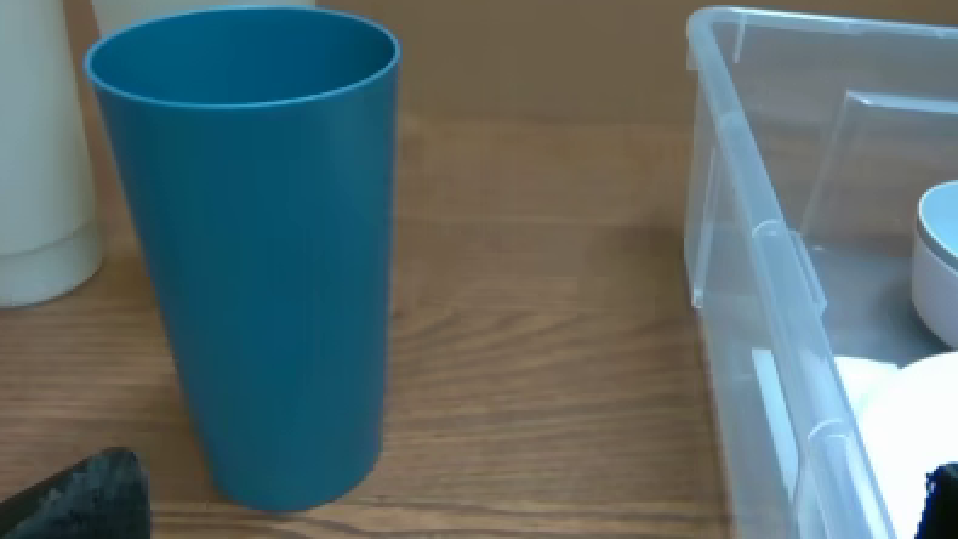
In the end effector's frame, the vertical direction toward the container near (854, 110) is down.
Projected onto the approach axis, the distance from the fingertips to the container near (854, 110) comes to 33.9 cm.
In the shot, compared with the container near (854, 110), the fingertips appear lower.
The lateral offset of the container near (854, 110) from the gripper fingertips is 17.1 cm to the right.
